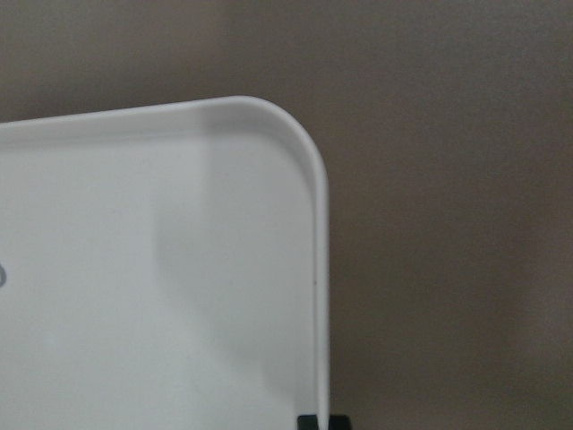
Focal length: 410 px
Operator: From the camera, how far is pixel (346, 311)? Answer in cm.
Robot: around 23.6 cm
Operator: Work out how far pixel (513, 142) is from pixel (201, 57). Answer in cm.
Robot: around 17.8 cm
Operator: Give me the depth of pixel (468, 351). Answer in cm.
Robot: around 21.8 cm
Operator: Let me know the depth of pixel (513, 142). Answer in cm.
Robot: around 20.4 cm
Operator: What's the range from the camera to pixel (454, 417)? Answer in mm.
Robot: around 223 mm
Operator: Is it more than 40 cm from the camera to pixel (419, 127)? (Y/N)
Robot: N
